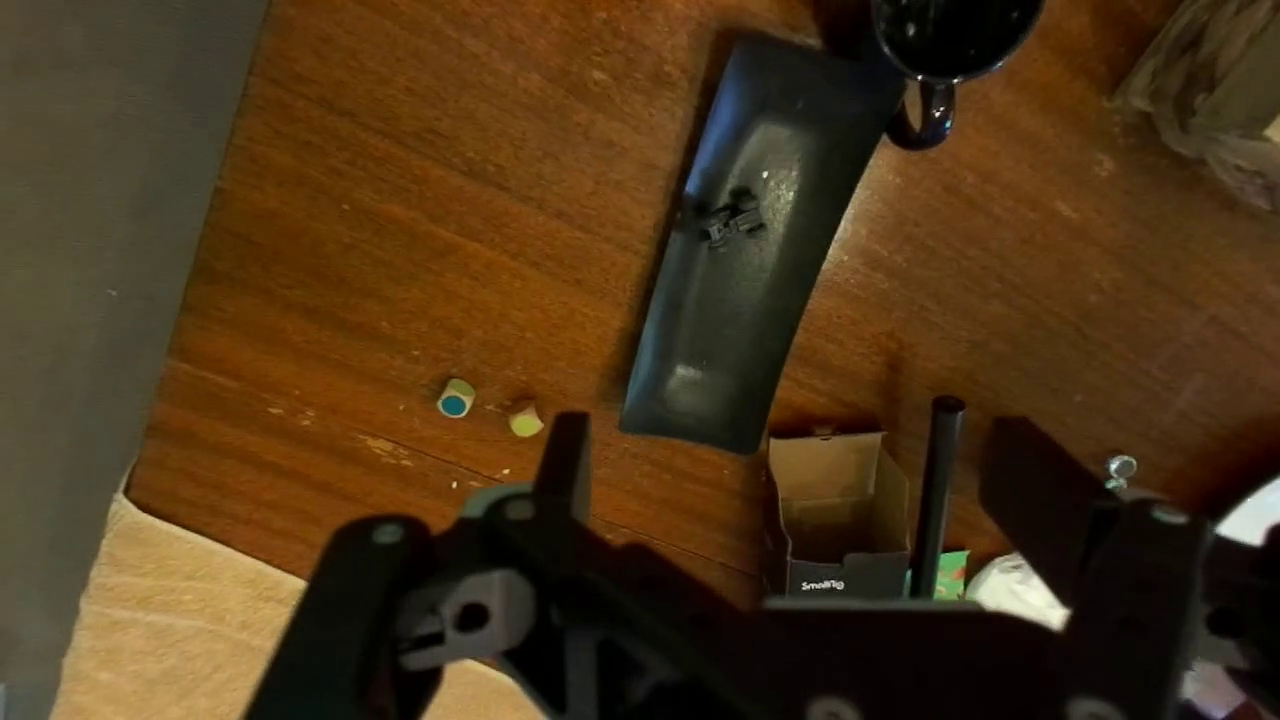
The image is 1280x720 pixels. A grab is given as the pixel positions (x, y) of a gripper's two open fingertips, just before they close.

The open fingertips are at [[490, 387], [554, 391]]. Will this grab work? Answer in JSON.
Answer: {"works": false, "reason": "slips"}

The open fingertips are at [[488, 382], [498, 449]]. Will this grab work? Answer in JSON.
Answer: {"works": false, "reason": "misses"}

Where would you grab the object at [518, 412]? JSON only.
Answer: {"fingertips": [[492, 410], [551, 416]]}

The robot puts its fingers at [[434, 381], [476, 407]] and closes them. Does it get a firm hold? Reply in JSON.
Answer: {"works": true}

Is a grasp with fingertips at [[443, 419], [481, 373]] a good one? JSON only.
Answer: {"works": true}

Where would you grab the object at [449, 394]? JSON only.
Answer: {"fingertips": [[426, 385], [488, 401]]}

